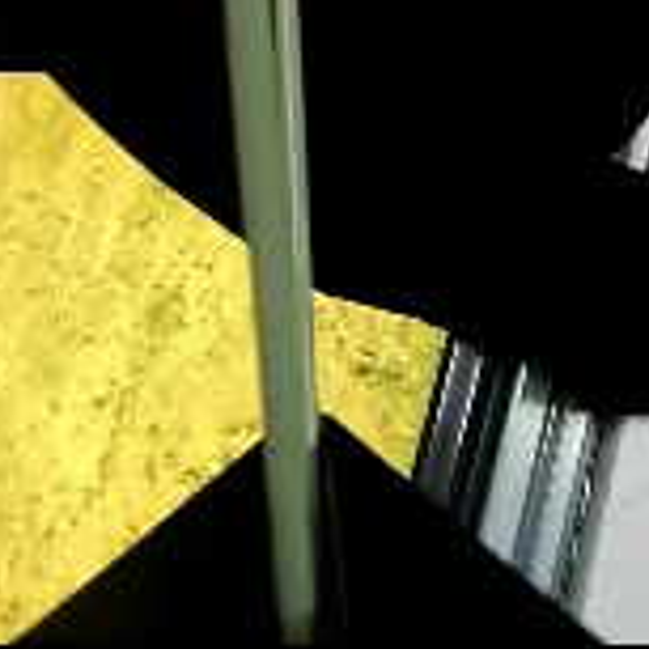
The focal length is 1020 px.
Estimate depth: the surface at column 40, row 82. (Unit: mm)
about 434 mm
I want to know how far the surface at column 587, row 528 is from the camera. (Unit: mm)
about 396 mm
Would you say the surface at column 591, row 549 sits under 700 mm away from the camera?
yes
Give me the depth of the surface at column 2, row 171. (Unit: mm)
about 429 mm
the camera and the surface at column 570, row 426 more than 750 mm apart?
no
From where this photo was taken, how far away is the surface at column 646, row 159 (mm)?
about 427 mm
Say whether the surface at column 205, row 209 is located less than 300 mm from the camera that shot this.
no
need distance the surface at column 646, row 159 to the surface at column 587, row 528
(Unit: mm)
about 154 mm
